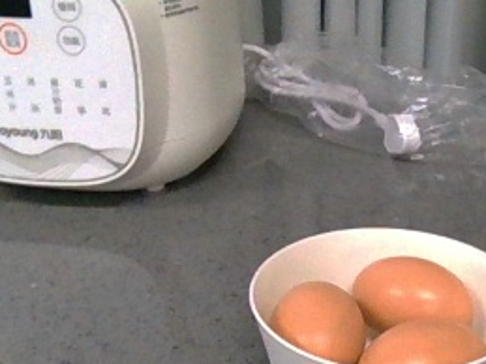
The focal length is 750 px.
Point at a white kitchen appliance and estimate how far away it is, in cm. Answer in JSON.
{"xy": [72, 32], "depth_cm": 43.1}
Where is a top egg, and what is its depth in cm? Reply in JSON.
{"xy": [396, 289], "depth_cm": 34.0}
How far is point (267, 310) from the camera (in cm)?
32.4
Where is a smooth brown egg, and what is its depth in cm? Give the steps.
Position in the image: (417, 346)
Edge pixels: (368, 345), (485, 345)
Apparent size = 485 - 368 = 117 px
Real size ≈ 4.7 cm
Distance = focal length × real size / apparent size = 750 × 4.7 / 117 = 30.1 cm
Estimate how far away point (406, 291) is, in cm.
33.8
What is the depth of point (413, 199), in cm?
52.3
